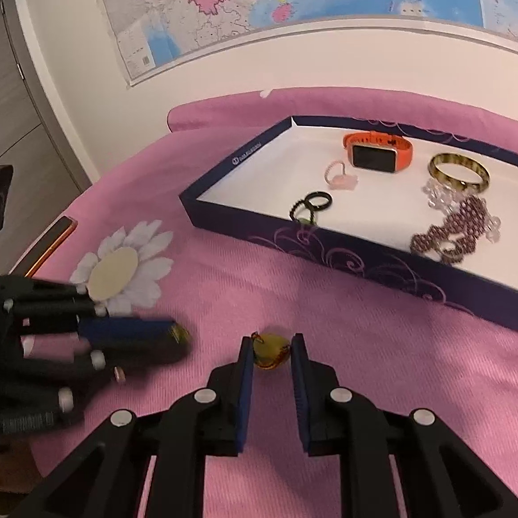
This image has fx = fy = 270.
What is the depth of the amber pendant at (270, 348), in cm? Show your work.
Actual span ≈ 1.8 cm
Edge pixels: (270, 332), (270, 369)
Span in pixels = 369 - 332 = 37 px
Depth = focal length * actual span / span in pixels = 270 * 1.8 / 37 = 13.1 cm
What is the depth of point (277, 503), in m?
0.087
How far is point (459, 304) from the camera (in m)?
0.119
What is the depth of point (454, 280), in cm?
11.1
